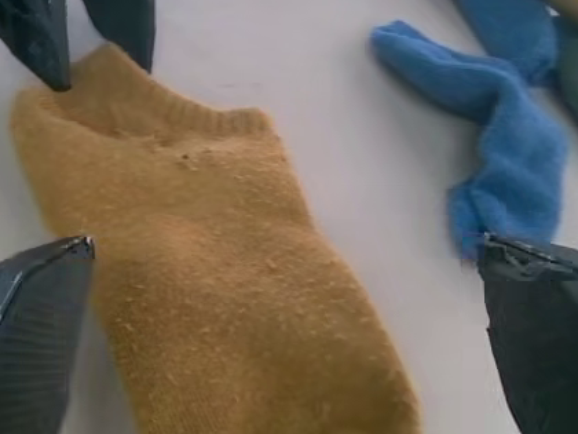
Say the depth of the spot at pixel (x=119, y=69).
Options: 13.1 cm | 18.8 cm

18.8 cm

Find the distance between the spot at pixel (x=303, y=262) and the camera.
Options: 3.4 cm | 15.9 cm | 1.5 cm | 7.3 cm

15.9 cm

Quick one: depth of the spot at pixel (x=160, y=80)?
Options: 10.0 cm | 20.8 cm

20.8 cm

